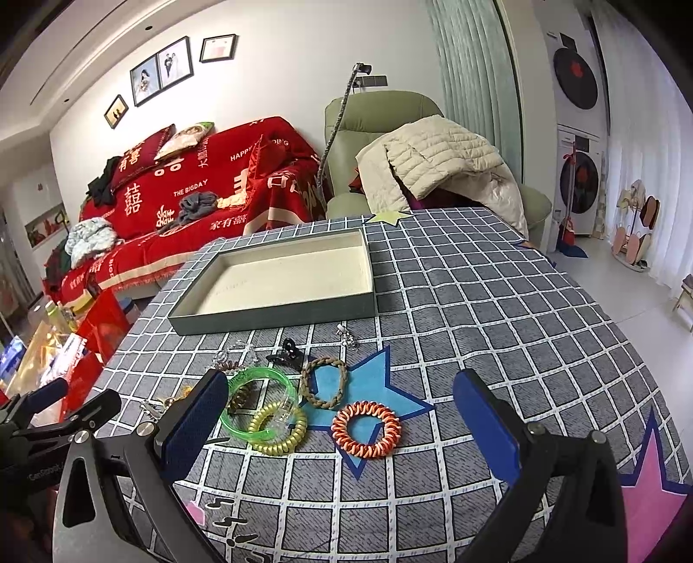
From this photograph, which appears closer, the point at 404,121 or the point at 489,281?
the point at 489,281

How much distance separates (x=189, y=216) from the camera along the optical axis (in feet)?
4.396

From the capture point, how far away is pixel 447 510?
12.9 centimetres

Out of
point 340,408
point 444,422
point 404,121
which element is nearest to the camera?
point 444,422

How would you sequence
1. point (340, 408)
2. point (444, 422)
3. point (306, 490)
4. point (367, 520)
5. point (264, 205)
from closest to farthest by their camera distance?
1. point (367, 520)
2. point (306, 490)
3. point (444, 422)
4. point (340, 408)
5. point (264, 205)

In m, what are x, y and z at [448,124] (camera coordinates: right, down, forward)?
(0.422, -0.662, 0.808)

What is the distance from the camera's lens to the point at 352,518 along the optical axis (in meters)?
0.138

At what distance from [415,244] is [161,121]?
2419 millimetres

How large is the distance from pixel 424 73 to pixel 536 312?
2.014m

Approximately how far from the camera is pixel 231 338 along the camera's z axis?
327mm

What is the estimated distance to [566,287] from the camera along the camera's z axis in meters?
0.292

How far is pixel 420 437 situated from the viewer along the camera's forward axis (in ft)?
0.608

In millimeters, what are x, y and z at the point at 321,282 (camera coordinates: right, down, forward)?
(-27, -20, 399)

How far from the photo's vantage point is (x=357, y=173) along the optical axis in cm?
123.7

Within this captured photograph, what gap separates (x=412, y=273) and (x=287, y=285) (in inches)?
7.48

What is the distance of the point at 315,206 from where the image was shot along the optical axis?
122.6 cm

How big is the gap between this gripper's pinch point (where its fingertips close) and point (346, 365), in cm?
13.4

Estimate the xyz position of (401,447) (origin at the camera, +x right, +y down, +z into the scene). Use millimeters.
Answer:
(49, 119, 182)

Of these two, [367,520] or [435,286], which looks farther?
[435,286]

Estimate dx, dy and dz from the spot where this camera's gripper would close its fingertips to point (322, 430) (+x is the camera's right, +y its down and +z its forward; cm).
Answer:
(-1.6, 7.8, 7.7)

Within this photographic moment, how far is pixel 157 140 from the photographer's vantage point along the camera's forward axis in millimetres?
1465

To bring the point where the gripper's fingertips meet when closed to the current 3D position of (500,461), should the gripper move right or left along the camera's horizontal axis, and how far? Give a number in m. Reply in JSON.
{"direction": "right", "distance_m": 0.048}

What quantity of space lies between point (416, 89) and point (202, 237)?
5.784 ft

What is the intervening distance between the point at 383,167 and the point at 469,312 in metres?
0.699

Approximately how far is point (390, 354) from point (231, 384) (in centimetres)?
16.3

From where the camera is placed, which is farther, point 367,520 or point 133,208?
point 133,208

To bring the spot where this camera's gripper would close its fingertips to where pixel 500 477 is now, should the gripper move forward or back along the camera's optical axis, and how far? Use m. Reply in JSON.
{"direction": "back", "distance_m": 0.074}
